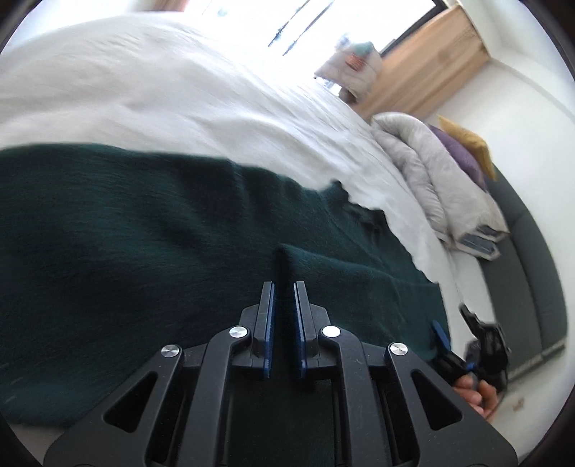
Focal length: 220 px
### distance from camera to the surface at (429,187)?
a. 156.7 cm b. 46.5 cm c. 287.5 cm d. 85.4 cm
d

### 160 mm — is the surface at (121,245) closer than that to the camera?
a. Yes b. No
a

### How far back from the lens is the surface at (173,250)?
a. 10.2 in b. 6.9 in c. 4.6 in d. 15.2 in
c

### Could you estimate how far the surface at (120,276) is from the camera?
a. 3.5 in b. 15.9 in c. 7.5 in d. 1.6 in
a

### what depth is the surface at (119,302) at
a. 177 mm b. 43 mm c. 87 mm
c

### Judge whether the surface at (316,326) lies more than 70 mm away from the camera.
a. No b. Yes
b

